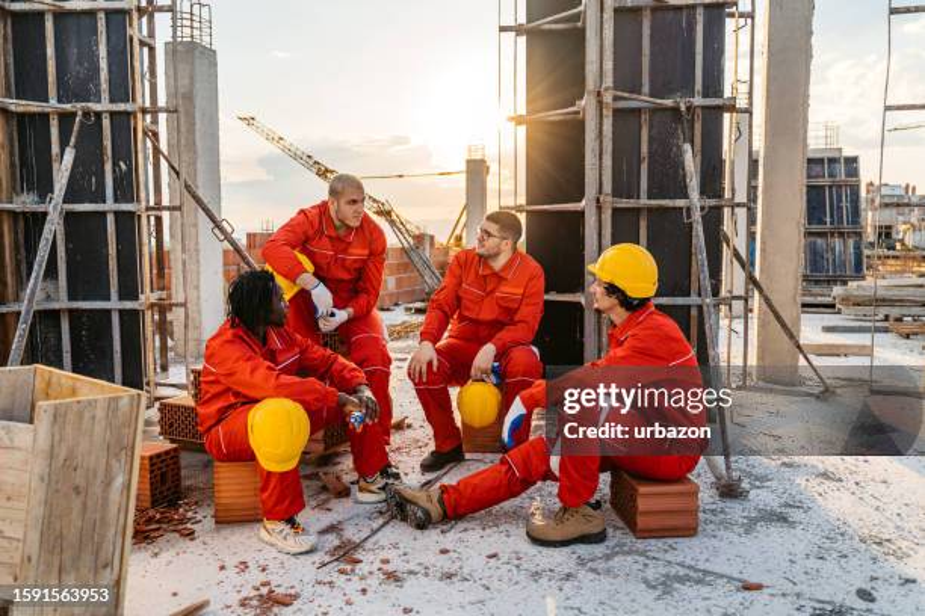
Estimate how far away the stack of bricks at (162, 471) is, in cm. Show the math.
Edges: (161, 441), (158, 507)
Physical span ≈ 38.4 cm
Span in pixels = √((161 - 158)² + (507 - 441)²) = 66 px
Focal length ≈ 730 px
Distance from the camera = focal length × physical span / span in pixels = 730 × 38.4 / 66 = 424.7 cm
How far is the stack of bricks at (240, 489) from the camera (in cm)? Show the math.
Edges: (237, 461), (237, 523)
Physical span ≈ 33.3 cm
Span in pixels = 523 - 461 = 62 px
Distance from the camera = focal length × physical span / span in pixels = 730 × 33.3 / 62 = 392.1 cm
